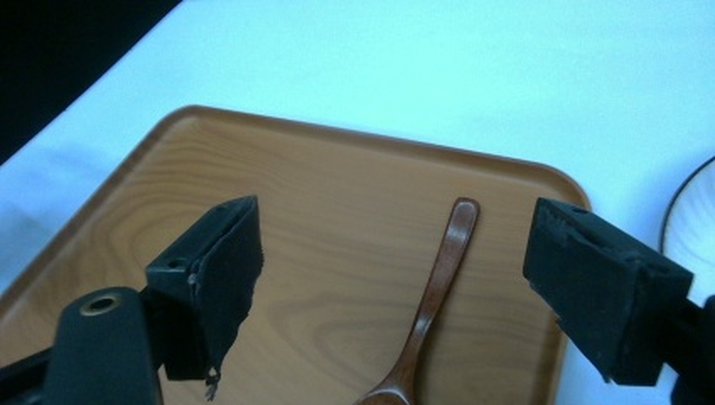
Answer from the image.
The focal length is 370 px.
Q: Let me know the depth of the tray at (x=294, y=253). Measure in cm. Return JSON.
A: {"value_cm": 24.7}
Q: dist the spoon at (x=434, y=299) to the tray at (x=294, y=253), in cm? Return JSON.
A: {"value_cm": 9.8}
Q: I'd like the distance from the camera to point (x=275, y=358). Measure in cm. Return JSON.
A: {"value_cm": 21.1}
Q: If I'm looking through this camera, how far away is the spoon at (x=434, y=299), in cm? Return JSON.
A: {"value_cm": 20.4}
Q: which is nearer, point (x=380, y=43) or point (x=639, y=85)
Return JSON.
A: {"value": "point (x=639, y=85)"}
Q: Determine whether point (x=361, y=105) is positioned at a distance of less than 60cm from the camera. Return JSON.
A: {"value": true}
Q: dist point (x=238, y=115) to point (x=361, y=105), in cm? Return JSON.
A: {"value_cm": 11.7}
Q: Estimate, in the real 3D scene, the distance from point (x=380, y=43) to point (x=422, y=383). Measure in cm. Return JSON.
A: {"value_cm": 30.7}
